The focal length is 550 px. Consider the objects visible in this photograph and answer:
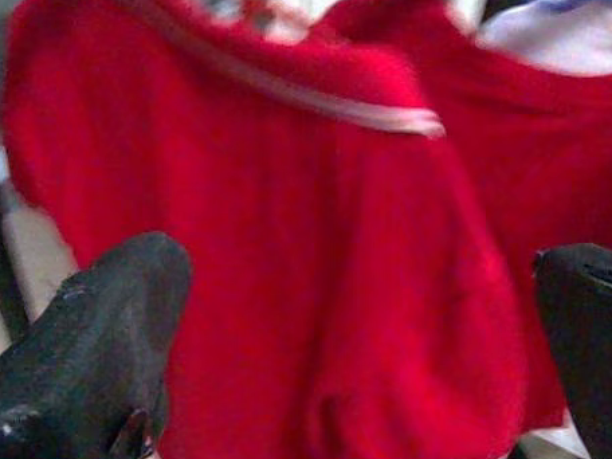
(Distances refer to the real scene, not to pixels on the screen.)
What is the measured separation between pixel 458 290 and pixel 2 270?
1.022ft

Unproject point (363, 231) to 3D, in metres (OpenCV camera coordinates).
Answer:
(0.026, 0.001, 0.249)

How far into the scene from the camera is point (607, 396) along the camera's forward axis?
7.7cm

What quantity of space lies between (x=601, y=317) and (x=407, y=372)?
0.188 metres

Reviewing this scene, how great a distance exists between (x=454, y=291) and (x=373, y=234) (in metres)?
0.044

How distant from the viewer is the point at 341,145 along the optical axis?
0.248 meters

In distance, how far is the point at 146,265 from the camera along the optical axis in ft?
0.269

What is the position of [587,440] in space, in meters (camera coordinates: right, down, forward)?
(0.043, 0.033, 0.084)

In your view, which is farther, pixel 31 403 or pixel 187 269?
pixel 187 269

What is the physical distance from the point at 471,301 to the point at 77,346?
20.3 centimetres

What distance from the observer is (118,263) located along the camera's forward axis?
0.267ft

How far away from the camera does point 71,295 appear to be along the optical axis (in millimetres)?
74

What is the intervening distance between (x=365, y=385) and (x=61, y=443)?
217mm

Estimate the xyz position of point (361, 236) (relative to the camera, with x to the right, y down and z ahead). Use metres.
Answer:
(0.025, 0.003, 0.249)

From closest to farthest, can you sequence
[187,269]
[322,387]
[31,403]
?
[31,403]
[187,269]
[322,387]

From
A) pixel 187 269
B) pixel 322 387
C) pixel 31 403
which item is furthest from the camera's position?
pixel 322 387

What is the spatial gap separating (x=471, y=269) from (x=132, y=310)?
18.9 centimetres

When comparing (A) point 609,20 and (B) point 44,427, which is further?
(A) point 609,20

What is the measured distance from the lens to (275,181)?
27.3 centimetres

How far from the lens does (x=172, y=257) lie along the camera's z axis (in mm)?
92

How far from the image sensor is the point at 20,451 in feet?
0.186

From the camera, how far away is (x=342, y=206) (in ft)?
0.836

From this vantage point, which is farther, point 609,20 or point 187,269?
point 609,20
